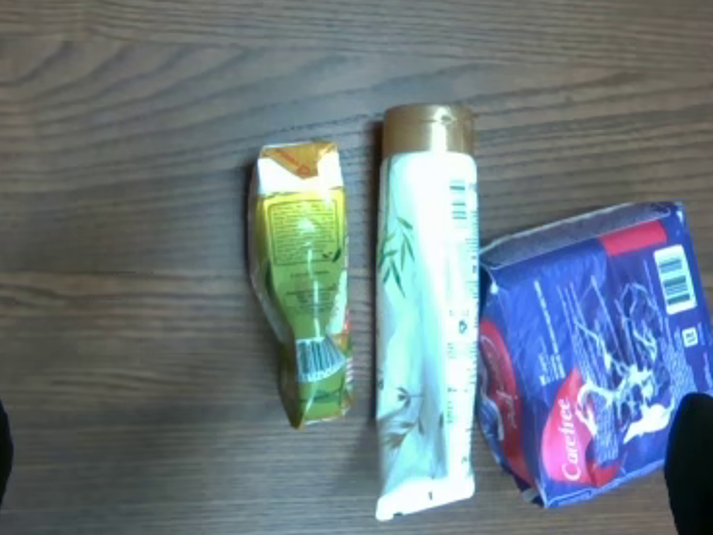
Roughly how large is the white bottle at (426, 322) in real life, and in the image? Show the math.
True size ≈ 19.5 cm
Opposite edges: (426, 105), (426, 506)
Apparent size = 506 - 105 = 401 px
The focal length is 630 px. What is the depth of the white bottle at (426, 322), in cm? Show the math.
Depth = focal length × true size / apparent size = 630 × 19.5 / 401 = 30.6 cm
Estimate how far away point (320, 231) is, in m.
0.29
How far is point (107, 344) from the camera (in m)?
0.33
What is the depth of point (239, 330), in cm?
33.9
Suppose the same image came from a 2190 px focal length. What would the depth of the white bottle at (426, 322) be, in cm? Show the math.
Depth = focal length × true size / apparent size = 2190 × 19.5 / 401 = 106.5 cm
